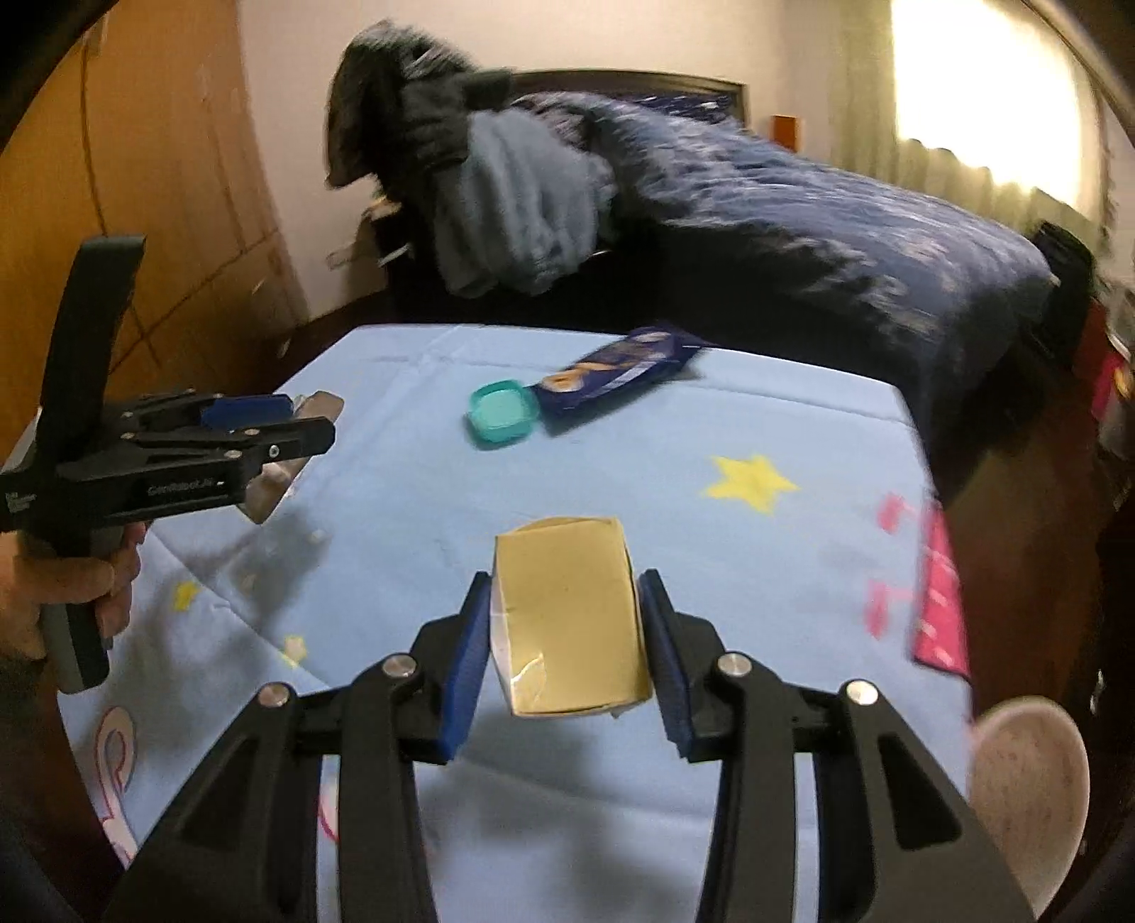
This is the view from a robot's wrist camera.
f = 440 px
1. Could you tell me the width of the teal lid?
Around 0.048 m across.
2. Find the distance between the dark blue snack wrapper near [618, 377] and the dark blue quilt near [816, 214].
About 0.510 m apart.
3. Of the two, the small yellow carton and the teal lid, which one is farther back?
It's the teal lid.
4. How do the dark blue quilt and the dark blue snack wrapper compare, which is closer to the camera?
Looks like the dark blue snack wrapper.
